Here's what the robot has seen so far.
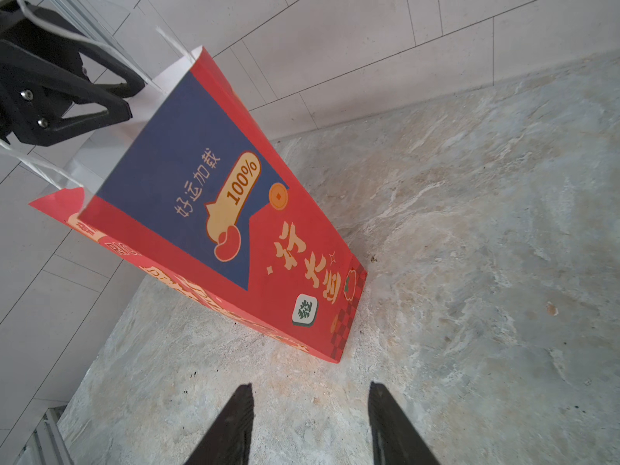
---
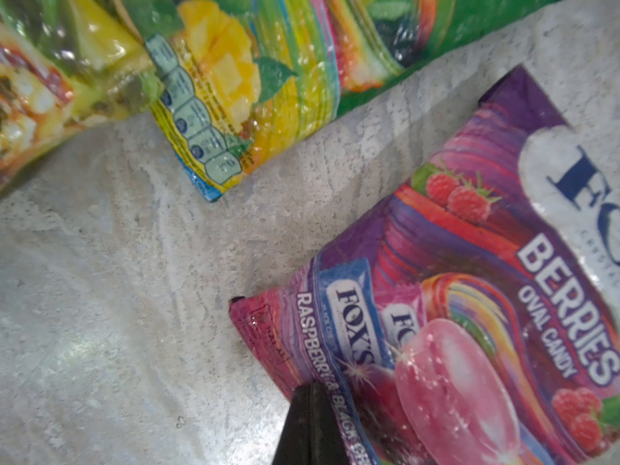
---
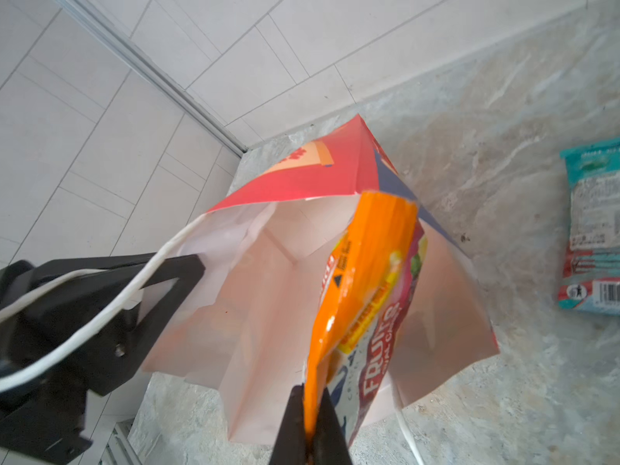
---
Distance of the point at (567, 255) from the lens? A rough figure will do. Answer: around 9 inches
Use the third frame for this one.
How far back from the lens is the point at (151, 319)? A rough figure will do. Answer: around 7 inches
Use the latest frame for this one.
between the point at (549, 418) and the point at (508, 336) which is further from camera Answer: the point at (508, 336)
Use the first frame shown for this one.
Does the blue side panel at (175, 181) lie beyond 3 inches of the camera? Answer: yes
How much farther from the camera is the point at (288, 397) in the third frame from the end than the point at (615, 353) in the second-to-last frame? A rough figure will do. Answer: 9 inches
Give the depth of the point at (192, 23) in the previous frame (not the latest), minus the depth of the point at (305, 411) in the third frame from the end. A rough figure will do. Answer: -8 inches
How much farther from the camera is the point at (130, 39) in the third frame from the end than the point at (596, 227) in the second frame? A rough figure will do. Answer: 22 inches
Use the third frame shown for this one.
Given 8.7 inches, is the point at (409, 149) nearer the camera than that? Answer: no
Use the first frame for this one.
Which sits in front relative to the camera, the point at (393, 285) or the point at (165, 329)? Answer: the point at (393, 285)
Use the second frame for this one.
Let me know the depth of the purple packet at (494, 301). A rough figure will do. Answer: around 3 inches
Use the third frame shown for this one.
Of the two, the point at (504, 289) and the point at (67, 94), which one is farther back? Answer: the point at (67, 94)
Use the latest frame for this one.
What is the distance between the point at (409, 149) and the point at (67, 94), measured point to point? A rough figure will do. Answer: around 27 inches
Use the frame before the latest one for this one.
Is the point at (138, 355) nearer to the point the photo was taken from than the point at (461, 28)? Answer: no
